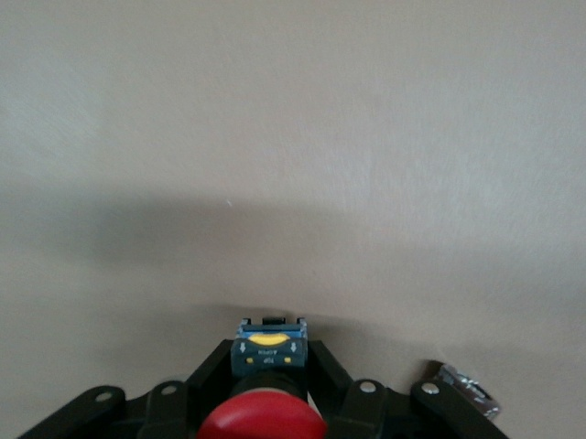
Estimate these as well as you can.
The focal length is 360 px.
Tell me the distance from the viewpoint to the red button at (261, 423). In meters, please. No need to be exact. 0.09 meters
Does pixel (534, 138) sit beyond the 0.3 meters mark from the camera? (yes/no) no
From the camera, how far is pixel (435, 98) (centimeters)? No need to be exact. 17 centimeters
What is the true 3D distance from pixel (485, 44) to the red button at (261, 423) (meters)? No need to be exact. 0.19 meters
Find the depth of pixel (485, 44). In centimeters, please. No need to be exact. 17 centimeters
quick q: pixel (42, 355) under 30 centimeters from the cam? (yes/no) yes
